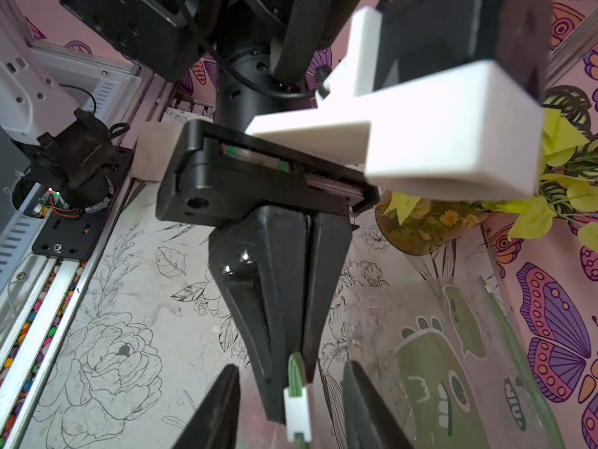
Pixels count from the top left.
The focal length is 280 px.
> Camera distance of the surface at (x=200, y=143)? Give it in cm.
9.9 cm
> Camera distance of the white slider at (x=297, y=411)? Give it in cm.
9.9 cm
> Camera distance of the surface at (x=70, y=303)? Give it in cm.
36.8 cm
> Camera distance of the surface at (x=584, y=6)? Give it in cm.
48.2 cm
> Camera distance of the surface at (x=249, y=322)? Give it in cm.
13.2 cm
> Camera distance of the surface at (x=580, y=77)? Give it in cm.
51.7 cm
